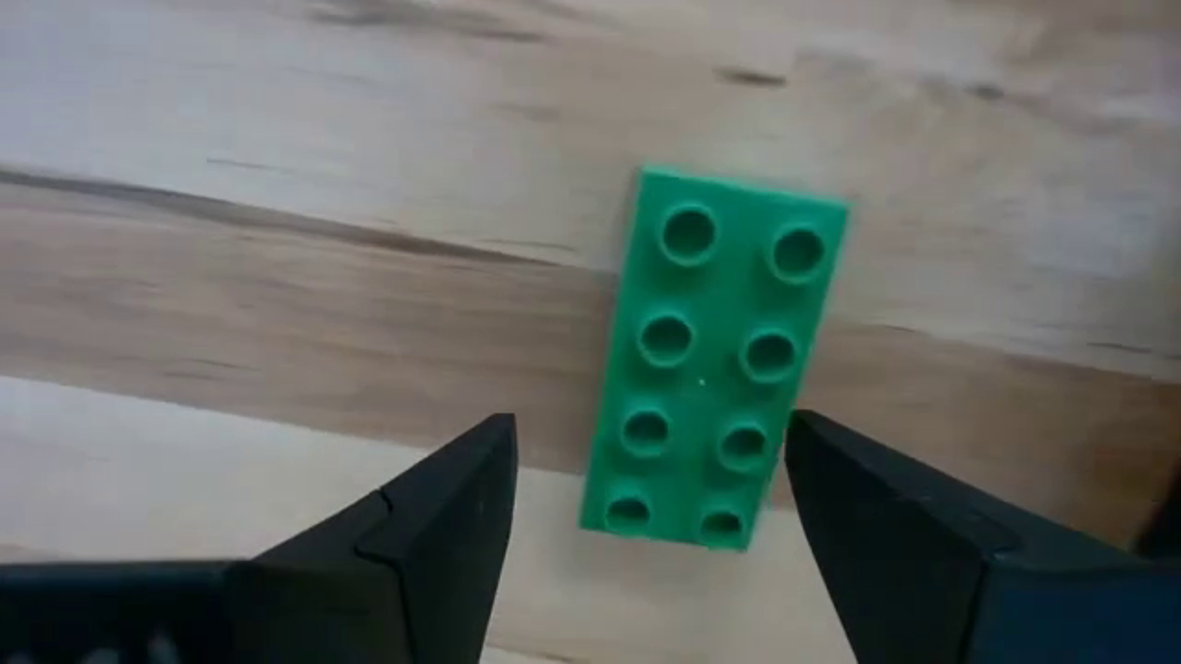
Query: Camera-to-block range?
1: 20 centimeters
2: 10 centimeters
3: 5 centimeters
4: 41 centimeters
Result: 2: 10 centimeters
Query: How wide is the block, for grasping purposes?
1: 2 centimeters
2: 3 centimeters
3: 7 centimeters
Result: 2: 3 centimeters
